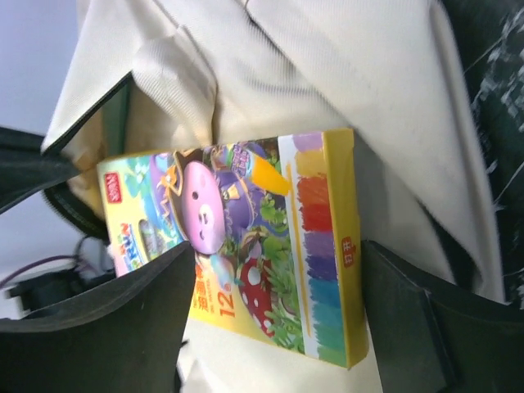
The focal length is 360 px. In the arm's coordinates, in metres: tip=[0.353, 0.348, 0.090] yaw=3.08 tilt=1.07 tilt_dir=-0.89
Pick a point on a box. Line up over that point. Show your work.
Box: at (254, 198)
Where the gripper would land: (263, 242)
Error right in the picture ≈ 0.003 m
Error up in the picture ≈ 0.019 m
Picture right, in the arm's axes = (cos(yaw), sin(yaw)) = (cos(3.08), sin(3.08)) = (-0.998, 0.062)
Picture up, in the arm's axes = (-sin(yaw), cos(yaw)) = (-0.062, -0.998)
Move = error right · picture right + error up · picture up = 0.003 · (-0.998, 0.062) + 0.019 · (-0.062, -0.998) = (-0.004, -0.019) m
Goal = tip + move = (0.353, 0.348) + (-0.004, -0.019) = (0.349, 0.329) m
Distance to move = √((-0.004)² + (-0.019)²) = 0.019 m
Already lined up (within 0.02 m)? 0.019 < 0.02, so yes
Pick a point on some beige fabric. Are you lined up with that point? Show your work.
Beige fabric: at (347, 61)
Where the gripper would land: (263, 242)
Error right in the picture ≈ 0.026 m
Error up in the picture ≈ 0.071 m
Picture right, in the arm's axes = (cos(yaw), sin(yaw)) = (cos(3.08), sin(3.08)) = (-0.998, 0.062)
Picture up, in the arm's axes = (-sin(yaw), cos(yaw)) = (-0.062, -0.998)
Move = error right · picture right + error up · picture up = 0.026 · (-0.998, 0.062) + 0.071 · (-0.062, -0.998) = (-0.030, -0.069) m
Goal = tip + move = (0.353, 0.348) + (-0.030, -0.069) = (0.323, 0.279) m
Distance to move = √((-0.030)² + (-0.069)²) = 0.075 m
Lined up (within 0.02 m)? 0.075 ≥ 0.02, so no
